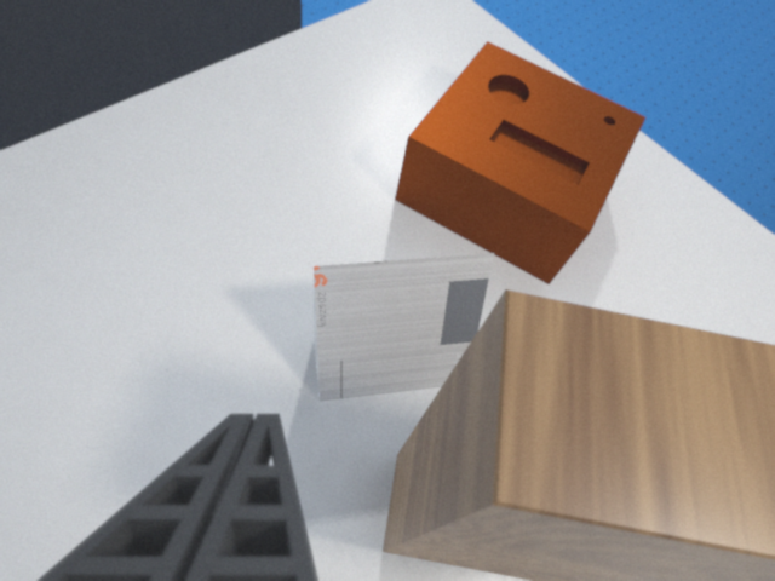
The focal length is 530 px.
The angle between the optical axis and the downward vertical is 30°.
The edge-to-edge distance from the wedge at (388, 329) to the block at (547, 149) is 3 inches.
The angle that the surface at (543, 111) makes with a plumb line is 90°.
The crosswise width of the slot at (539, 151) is 1 inch.
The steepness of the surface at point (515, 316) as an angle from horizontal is 0°.
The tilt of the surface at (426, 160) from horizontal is 90°.
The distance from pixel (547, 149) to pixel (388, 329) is 7 inches.
